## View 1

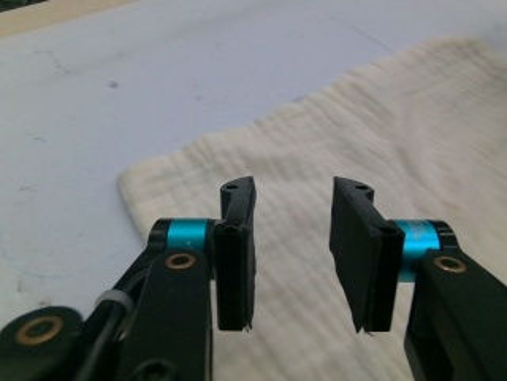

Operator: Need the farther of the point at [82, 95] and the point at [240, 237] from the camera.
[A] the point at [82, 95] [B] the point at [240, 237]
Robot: A
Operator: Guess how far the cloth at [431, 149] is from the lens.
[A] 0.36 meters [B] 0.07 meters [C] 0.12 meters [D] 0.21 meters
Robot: D
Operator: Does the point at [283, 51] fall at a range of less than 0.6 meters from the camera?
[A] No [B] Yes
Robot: B
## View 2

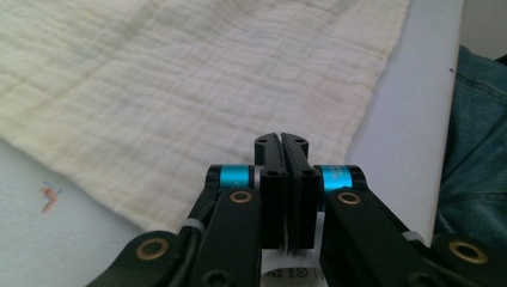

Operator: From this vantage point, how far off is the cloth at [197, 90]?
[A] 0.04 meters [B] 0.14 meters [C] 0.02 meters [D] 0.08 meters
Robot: B
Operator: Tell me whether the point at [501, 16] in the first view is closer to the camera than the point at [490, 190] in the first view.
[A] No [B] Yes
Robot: A
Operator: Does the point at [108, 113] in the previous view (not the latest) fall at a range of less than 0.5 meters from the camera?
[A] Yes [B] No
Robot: A
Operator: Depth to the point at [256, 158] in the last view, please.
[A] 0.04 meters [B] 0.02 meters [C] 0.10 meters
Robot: C
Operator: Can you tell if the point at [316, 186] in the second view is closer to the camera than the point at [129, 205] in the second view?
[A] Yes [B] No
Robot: A
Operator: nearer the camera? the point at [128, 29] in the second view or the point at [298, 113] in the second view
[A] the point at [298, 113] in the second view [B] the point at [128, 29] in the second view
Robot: A
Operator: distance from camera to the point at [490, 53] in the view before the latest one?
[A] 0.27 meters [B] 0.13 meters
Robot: A
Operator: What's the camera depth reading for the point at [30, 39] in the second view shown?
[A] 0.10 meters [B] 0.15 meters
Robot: B
